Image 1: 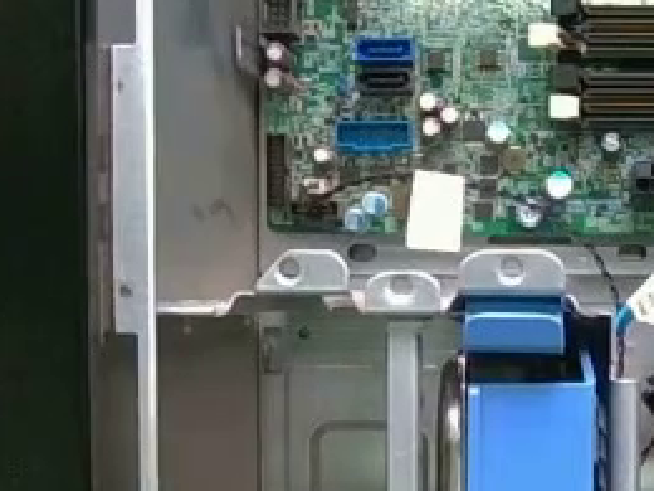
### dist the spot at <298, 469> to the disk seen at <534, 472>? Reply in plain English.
Around 174mm.

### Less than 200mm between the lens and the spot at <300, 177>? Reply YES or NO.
NO

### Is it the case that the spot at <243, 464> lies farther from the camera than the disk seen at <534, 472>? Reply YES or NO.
YES

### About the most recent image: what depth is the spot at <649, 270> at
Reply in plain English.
It's 300mm away.

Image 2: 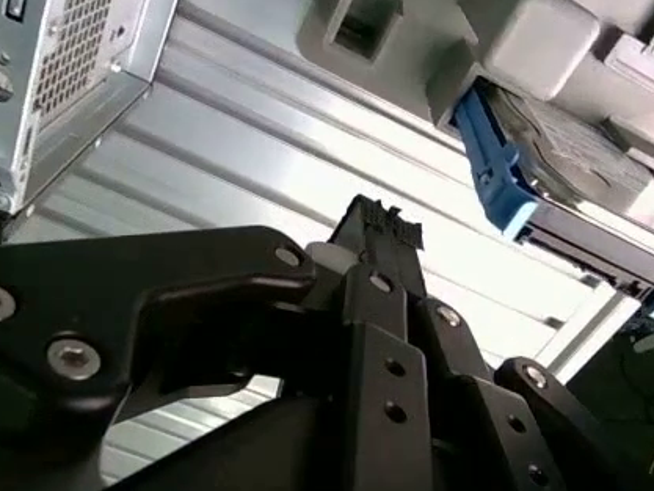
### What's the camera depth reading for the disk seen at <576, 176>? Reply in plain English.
234mm, roughly.

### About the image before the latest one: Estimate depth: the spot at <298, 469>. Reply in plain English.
It's about 324mm away.

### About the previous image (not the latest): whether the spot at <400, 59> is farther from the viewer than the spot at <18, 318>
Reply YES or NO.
YES

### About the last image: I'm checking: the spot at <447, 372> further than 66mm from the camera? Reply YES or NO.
YES

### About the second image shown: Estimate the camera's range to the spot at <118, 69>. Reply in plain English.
323mm, roughly.

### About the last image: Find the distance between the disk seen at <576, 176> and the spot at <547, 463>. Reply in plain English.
Roughly 170mm.

